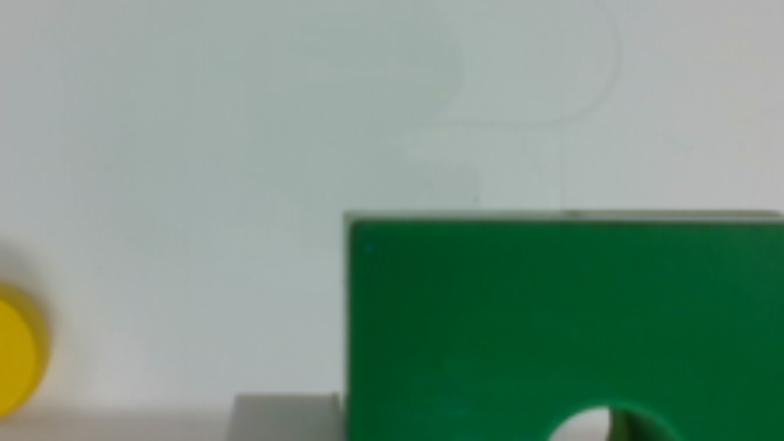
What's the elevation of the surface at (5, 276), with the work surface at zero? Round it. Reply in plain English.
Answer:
The surface at (5, 276) is 0 inches above the work surface.
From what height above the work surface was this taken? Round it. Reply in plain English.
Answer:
The camera is 15 inches above the work surface.
